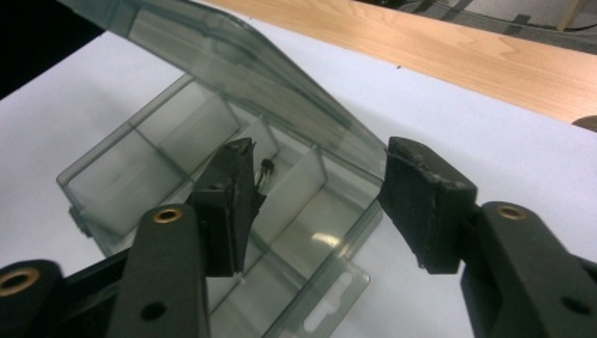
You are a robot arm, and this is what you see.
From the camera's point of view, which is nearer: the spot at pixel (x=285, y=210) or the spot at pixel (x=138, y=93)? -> the spot at pixel (x=285, y=210)
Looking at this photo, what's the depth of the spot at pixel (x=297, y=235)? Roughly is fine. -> 20 cm
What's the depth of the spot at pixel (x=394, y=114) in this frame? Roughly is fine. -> 24 cm
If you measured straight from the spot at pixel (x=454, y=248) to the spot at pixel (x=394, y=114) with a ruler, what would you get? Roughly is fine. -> 17 cm
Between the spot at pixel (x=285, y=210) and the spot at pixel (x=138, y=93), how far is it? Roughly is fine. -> 24 cm
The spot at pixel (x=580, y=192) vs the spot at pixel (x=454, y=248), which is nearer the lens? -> the spot at pixel (x=454, y=248)
